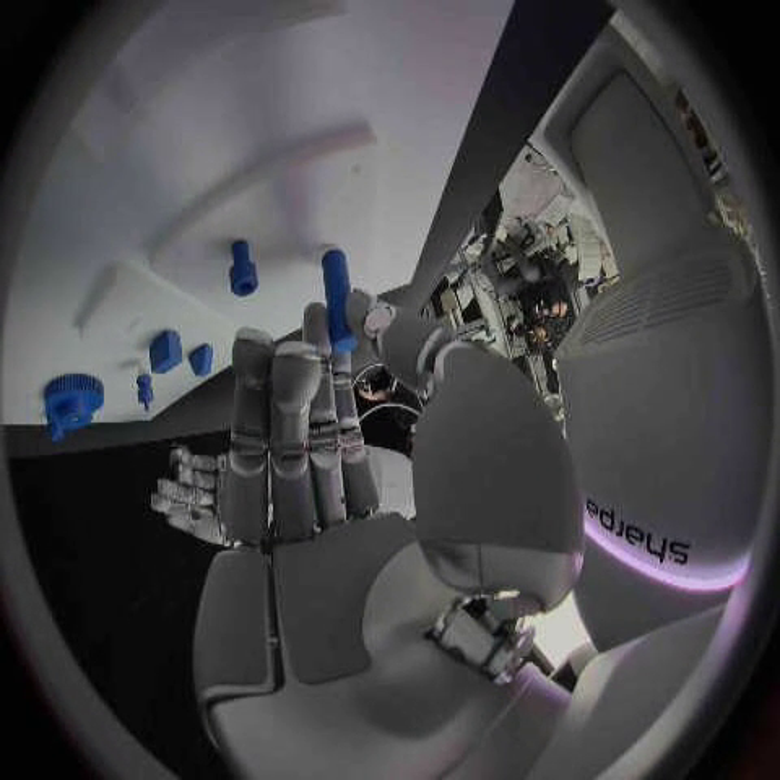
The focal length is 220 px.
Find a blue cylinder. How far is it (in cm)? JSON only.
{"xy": [242, 272], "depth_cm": 8.1}
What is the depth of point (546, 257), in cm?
200.5
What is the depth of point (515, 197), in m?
1.532
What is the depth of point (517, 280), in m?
2.088
